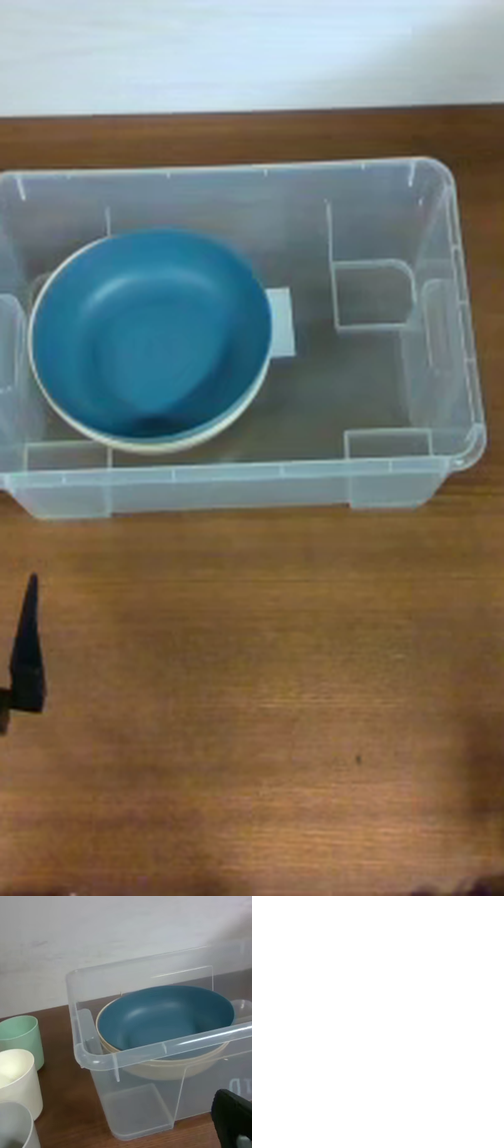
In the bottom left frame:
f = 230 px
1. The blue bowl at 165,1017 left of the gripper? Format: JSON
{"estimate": false}
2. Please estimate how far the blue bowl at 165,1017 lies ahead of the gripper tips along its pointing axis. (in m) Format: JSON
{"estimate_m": 0.317}
